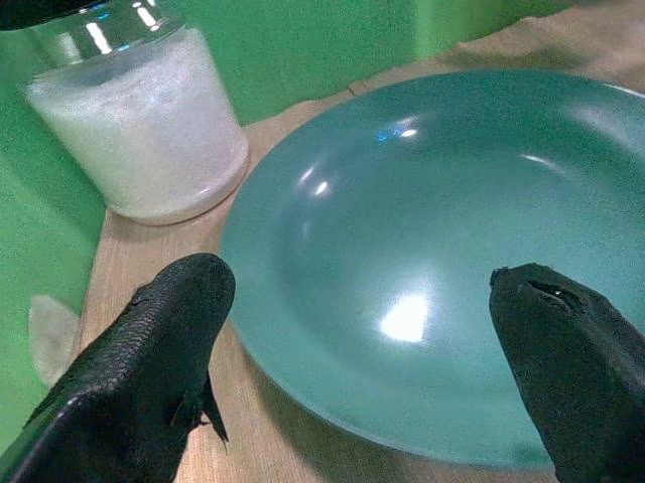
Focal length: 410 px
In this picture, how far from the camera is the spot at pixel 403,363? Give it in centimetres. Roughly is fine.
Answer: 16 cm
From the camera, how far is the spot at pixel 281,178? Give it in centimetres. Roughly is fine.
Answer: 24 cm
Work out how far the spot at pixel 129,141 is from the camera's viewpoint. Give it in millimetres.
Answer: 237 mm
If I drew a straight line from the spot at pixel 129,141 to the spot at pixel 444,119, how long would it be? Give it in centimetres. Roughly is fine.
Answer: 19 cm
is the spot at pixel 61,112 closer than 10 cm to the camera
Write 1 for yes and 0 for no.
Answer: 0
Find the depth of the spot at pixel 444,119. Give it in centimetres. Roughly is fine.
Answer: 25 cm
